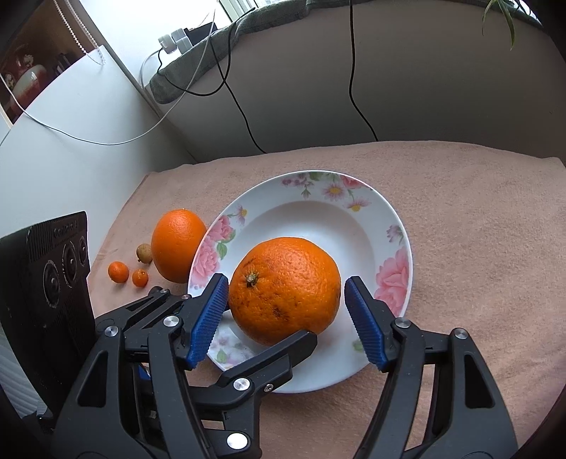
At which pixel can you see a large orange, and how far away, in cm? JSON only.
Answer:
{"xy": [284, 289], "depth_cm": 10.9}

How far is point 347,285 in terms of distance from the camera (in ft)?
0.370

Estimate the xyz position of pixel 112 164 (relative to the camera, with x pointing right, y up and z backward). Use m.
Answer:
(-0.408, 0.139, -0.383)

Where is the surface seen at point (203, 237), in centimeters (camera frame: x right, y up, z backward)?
(-7.8, -1.4, -20.0)

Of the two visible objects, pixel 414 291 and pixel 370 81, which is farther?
pixel 370 81

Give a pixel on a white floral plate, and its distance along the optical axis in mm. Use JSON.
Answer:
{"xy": [353, 226], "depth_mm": 164}

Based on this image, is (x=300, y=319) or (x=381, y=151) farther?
(x=381, y=151)

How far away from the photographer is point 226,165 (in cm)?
31.7

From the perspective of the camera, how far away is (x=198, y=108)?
42.1cm

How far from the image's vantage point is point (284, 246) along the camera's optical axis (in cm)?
12.7

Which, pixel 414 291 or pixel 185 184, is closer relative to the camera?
pixel 414 291

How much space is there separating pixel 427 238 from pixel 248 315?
14.5 centimetres

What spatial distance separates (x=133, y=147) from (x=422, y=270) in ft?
2.002

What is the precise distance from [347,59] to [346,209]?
0.838 feet

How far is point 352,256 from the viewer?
6.27 inches

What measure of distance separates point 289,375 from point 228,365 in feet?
0.219

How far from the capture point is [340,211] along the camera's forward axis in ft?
0.574

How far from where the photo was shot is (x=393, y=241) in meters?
0.132

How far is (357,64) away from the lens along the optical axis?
0.253m
